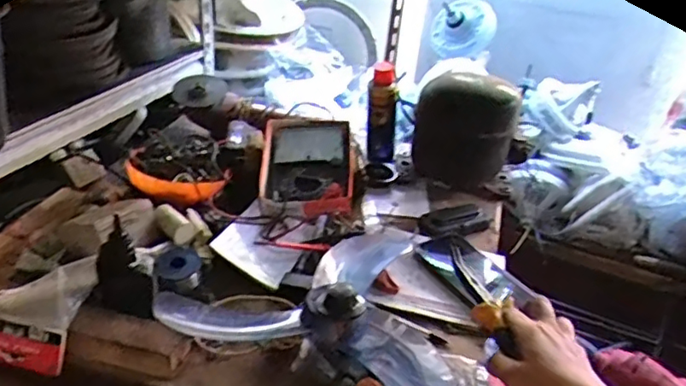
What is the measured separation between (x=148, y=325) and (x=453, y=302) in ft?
1.15

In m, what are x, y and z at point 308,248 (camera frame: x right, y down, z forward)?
(-0.044, 0.071, 0.761)

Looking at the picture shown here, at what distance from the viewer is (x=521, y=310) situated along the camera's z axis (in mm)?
557

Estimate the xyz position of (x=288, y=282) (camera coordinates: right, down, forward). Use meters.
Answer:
(-0.065, 0.106, 0.712)

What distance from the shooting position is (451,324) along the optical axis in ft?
2.29

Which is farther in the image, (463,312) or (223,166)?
(223,166)

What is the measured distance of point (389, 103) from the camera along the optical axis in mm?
951

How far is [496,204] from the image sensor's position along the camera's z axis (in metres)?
0.93

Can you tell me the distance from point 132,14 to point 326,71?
0.44 metres

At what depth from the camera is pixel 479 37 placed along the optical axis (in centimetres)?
125.1

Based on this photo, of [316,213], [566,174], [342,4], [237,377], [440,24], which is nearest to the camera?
[237,377]

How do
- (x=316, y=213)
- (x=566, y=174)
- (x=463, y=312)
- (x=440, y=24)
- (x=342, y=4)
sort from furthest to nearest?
(x=342, y=4), (x=440, y=24), (x=566, y=174), (x=316, y=213), (x=463, y=312)

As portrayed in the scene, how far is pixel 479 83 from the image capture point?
33.54 inches

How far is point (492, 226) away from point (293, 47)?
2.118ft

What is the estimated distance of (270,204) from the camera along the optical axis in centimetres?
79.6

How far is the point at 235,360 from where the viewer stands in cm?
62.3

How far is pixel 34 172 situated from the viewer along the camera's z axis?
974mm

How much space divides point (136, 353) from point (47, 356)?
84 millimetres

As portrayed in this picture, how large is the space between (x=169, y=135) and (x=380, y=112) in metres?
0.39

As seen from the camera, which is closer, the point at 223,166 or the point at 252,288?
the point at 252,288

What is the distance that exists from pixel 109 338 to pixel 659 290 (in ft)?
2.85

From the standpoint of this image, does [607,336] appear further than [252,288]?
Yes

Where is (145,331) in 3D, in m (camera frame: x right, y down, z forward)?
(-0.199, 0.140, 0.602)
